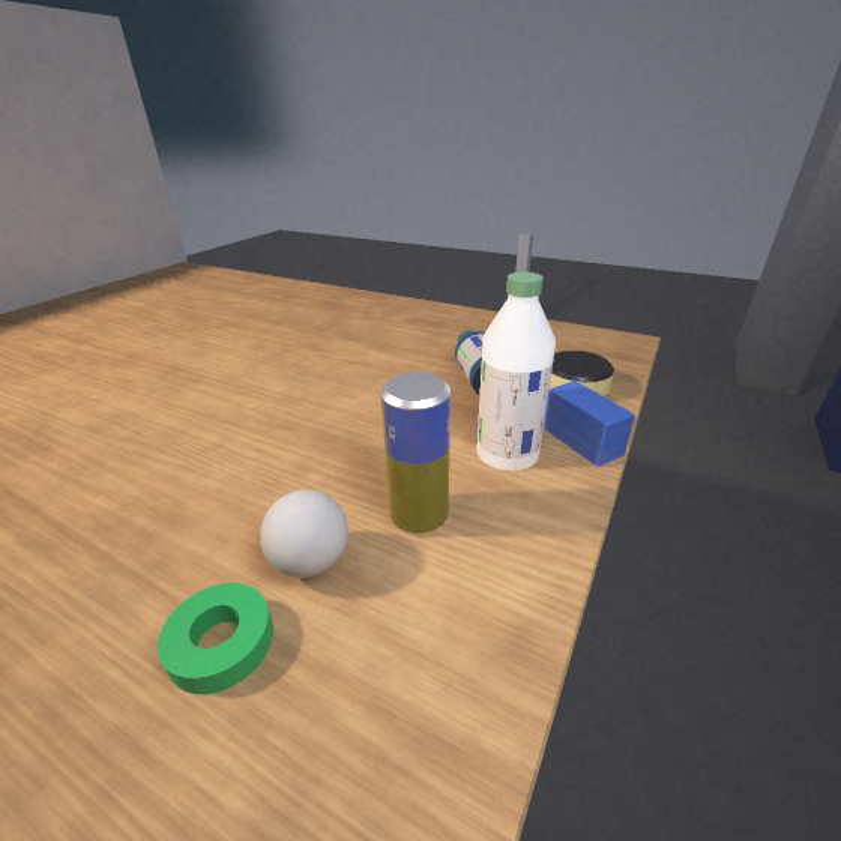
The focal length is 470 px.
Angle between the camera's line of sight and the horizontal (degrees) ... 33 deg
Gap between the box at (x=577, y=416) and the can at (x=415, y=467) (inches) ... 6.4 inches
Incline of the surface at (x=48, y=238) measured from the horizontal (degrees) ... 90 deg
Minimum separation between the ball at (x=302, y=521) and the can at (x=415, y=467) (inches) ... 1.7 inches
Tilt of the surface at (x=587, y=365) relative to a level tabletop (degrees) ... 0 deg
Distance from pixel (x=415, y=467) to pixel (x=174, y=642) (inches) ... 7.8 inches
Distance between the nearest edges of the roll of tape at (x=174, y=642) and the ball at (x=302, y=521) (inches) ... 0.7 inches
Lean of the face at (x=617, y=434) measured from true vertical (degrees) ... 0 deg
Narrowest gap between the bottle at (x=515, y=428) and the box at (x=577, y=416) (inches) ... 1.1 inches
